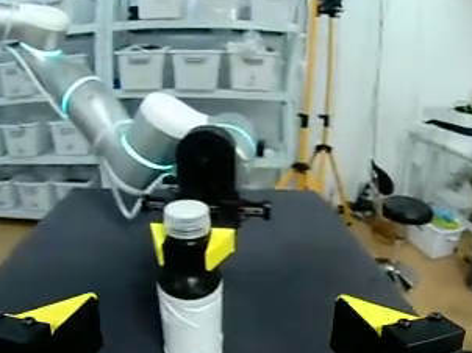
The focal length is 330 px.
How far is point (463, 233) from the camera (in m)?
2.30
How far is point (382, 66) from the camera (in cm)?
237.0
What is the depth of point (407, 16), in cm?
220.6
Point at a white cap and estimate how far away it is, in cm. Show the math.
Position in the image: (186, 216)
Endpoints: (163, 220), (210, 220)
Apparent span = 210 − 163 = 47 px
Actual span ≈ 4.0 cm
Depth = focal length × actual span / apparent span = 330 × 4.0 / 47 = 28.1 cm
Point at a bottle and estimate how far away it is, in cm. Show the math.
Position in the image: (189, 288)
Endpoints: (157, 288), (222, 288)
Apparent span = 222 − 157 = 65 px
Actual span ≈ 6.2 cm
Depth = focal length × actual span / apparent span = 330 × 6.2 / 65 = 31.5 cm
